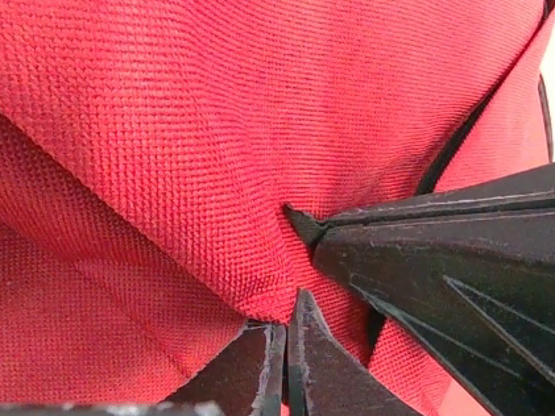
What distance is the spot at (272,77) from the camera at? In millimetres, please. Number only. 133
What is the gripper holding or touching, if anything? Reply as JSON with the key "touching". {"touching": "red woven fabric"}
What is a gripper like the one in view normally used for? Grasping and moving objects
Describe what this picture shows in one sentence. A close-up of folded red woven fabric with black trim, with dark gripper jaws at the bottom edge and a black ridged part on the right.
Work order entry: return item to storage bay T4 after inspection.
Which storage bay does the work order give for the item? The work order gives storage bay T4.
